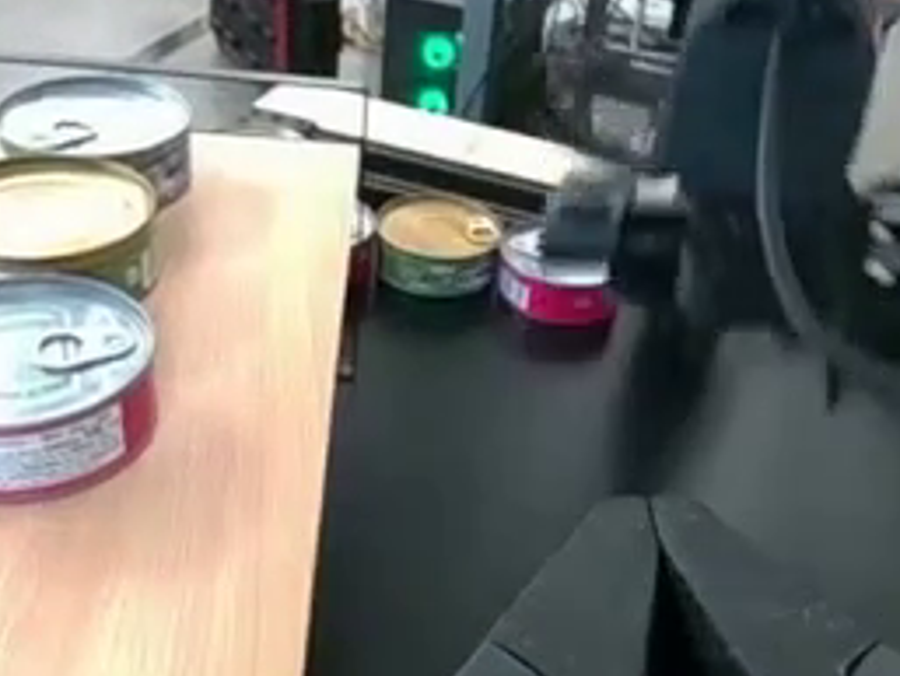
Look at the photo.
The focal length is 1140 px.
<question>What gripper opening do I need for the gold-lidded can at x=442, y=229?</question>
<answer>78 mm</answer>
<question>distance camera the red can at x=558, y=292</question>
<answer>752 mm</answer>
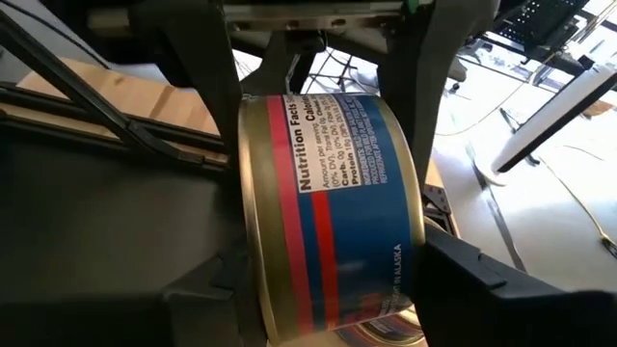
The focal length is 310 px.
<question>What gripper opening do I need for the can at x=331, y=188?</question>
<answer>47 mm</answer>
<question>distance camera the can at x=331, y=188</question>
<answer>81 mm</answer>
